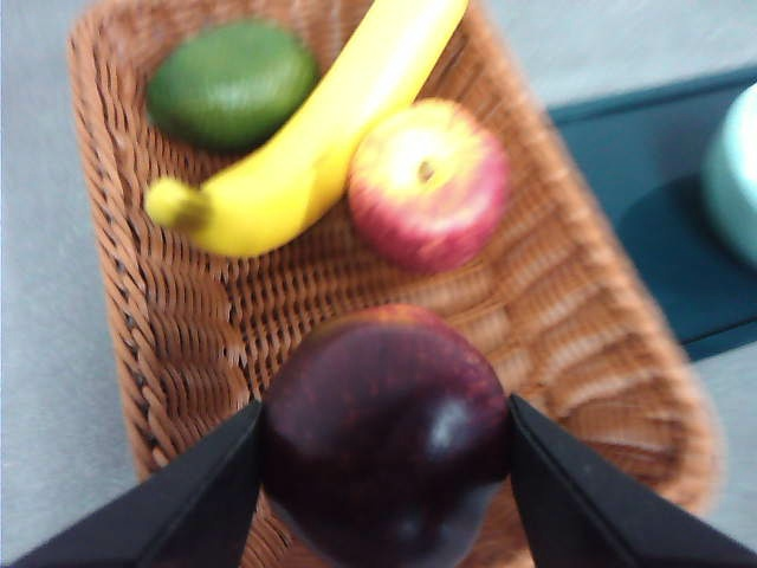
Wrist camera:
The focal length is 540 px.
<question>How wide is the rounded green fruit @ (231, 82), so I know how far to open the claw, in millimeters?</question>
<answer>approximately 72 mm</answer>
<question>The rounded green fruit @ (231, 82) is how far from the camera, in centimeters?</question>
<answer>approximately 24.0 cm</answer>
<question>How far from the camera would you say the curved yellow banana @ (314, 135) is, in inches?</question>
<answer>approximately 9.3 in</answer>
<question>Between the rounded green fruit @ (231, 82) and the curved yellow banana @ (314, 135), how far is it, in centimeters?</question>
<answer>approximately 4.5 cm</answer>
